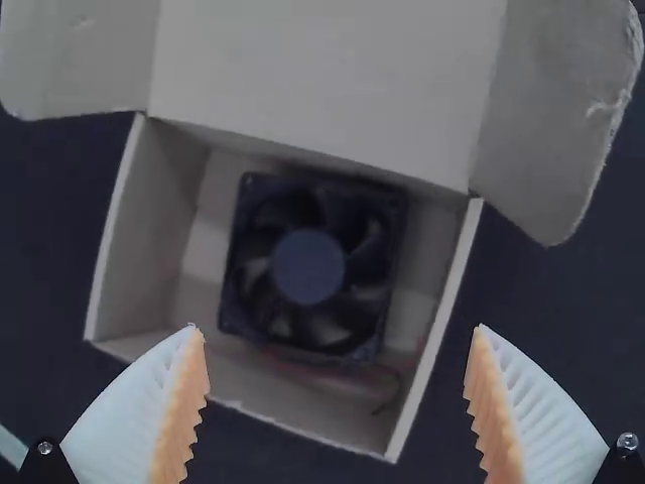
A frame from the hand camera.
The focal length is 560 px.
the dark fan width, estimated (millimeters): 92
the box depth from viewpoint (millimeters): 217
